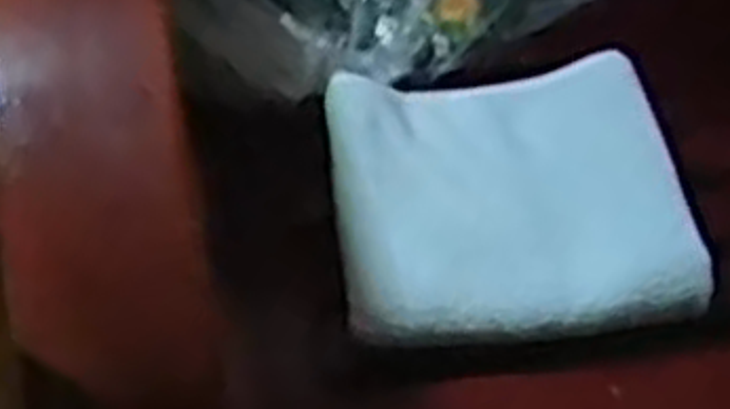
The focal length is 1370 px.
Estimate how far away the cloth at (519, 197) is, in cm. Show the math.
Opposite edges: (333, 202), (690, 204)
Real span ≈ 19.1 cm
Apparent span = √((690 − 333)² + (204 − 202)²) = 357 px
Depth = focal length × real span / apparent span = 1370 × 19.1 / 357 = 73.3 cm
